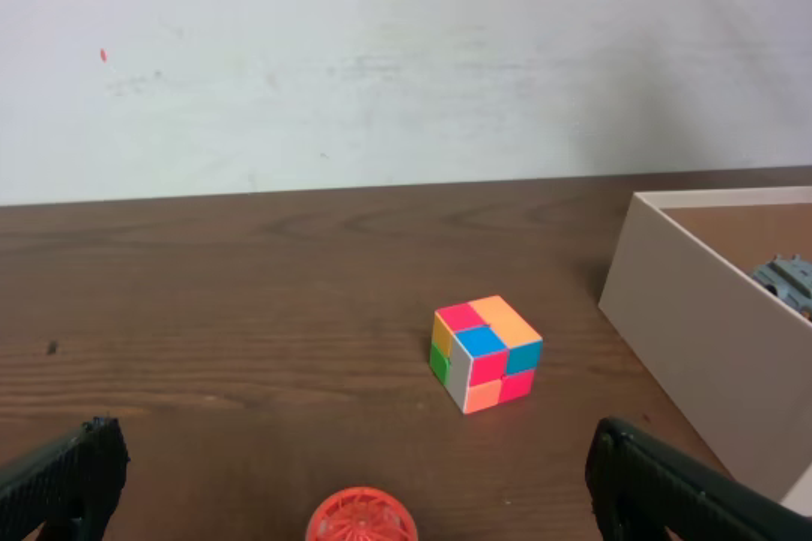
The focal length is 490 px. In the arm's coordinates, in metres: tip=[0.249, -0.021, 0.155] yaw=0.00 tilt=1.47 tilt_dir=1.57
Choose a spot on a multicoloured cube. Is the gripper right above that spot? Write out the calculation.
Multicoloured cube: pixel (486, 344)
Going straight down, the gripper lands: below the image
Offset right in the image ~ 0.082 m
Offset up in the image ~ 0.162 m
Image right, in the arm's axes = (cos(yaw), sin(yaw)) = (cos(0.00), sin(0.00)) = (1.000, 0.000)
Image up, in the arm's axes = (-sin(yaw), cos(yaw)) = (0.000, 1.000)
Move = offset right * image right + offset up * image up = 0.082 * (1.000, 0.000) + 0.162 * (0.000, 1.000) = (0.082, 0.162) m
Goal = tip + move = (0.249, -0.021) + (0.082, 0.162) = (0.331, 0.141) m
Length of the move = sqrt(0.082**2 + 0.162**2) = 0.182 m
Lined up (within 0.02 m)? 0.182 >= 0.02, so no
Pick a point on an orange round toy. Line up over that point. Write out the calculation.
Orange round toy: pixel (360, 516)
Going straight down, the gripper lands: below the image
Offset right in the image ~ 0.005 m
Offset up in the image ~ 0.071 m
Image right, in the arm's axes = (cos(yaw), sin(yaw)) = (cos(0.00), sin(0.00)) = (1.000, 0.000)
Image up, in the arm's axes = (-sin(yaw), cos(yaw)) = (0.000, 1.000)
Move = offset right * image right + offset up * image up = 0.005 * (1.000, 0.000) + 0.071 * (0.000, 1.000) = (0.005, 0.071) m
Goal = tip + move = (0.249, -0.021) + (0.005, 0.071) = (0.254, 0.050) m
Length of the move = sqrt(0.005**2 + 0.071**2) = 0.071 m
Lined up to begin with (within 0.02 m)? 0.071 >= 0.02, so no
